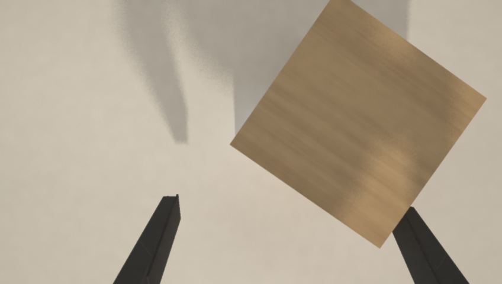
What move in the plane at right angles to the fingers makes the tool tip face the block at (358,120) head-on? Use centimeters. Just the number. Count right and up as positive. (2, 4)
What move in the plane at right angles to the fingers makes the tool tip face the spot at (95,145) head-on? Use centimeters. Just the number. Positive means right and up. (-8, 1)
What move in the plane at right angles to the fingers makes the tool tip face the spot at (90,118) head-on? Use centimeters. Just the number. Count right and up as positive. (-9, 2)
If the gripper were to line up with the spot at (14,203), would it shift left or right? left
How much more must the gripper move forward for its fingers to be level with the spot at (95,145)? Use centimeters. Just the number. 3
